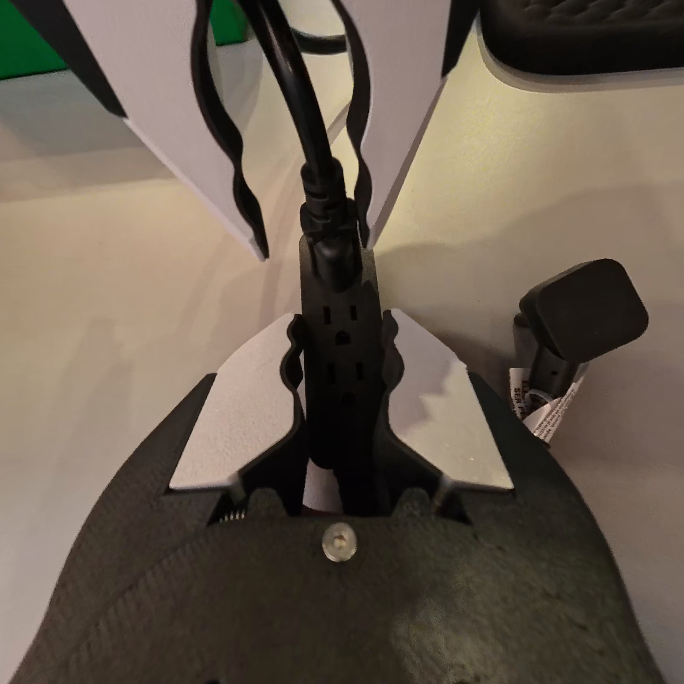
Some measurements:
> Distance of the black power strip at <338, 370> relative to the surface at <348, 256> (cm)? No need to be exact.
Straight line: 5 cm.
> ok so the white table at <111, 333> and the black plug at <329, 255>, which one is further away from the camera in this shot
The more distant is the white table.
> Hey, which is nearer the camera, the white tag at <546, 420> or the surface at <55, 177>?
Closer: the white tag at <546, 420>
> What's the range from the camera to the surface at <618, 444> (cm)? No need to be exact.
I'd say 13 cm.
